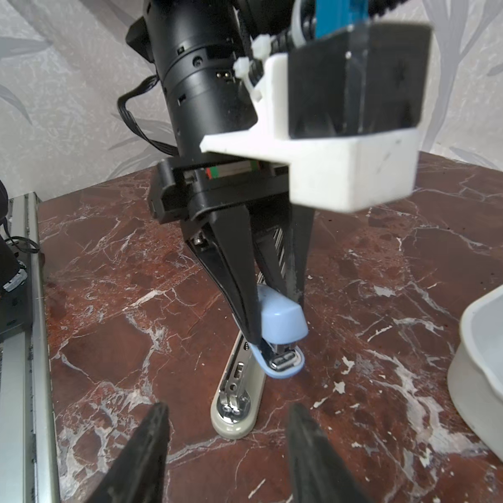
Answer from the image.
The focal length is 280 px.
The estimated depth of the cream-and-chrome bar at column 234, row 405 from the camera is 22 centimeters.
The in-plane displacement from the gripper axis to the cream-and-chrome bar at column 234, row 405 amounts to 1 centimeter right and 11 centimeters down.
